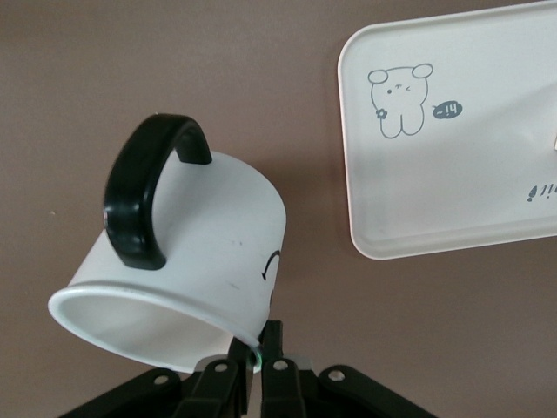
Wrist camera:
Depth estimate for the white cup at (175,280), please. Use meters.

0.110

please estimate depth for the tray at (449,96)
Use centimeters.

31.0

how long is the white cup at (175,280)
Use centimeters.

10.9

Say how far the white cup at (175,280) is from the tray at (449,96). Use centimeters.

30.5

